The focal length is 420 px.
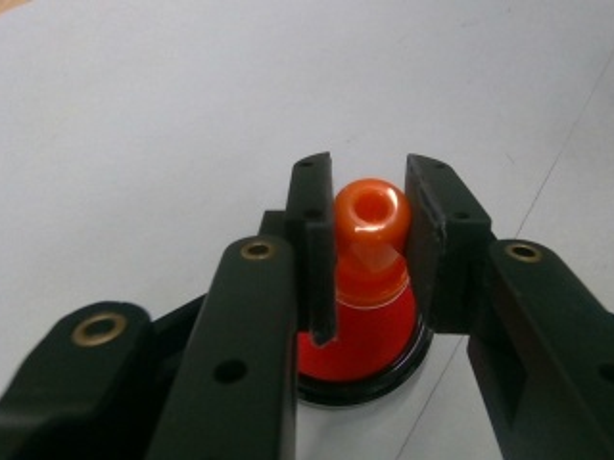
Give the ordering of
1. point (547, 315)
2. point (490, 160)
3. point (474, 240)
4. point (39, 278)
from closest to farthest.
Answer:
1. point (547, 315)
2. point (474, 240)
3. point (39, 278)
4. point (490, 160)

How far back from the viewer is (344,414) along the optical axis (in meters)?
0.133

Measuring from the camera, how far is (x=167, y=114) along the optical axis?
0.679ft

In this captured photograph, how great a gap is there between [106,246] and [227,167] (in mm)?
58

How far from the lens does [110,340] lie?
0.060m

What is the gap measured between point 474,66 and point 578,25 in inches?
3.66

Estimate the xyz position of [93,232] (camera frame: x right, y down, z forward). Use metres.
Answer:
(-0.084, 0.001, 0.170)

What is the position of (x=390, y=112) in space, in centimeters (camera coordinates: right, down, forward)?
(4.3, -6.0, 21.0)

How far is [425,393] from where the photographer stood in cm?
13.7

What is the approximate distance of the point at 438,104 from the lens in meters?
0.214

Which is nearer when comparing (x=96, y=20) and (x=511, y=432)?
(x=511, y=432)

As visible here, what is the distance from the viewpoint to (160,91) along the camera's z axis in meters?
0.216

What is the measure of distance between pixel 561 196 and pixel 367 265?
0.131m

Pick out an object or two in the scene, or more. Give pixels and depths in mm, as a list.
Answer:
- orange stamp (373, 219): 102 mm

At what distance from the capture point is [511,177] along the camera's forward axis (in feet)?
0.616

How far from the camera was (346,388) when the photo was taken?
127 millimetres

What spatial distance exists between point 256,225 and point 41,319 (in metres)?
0.081
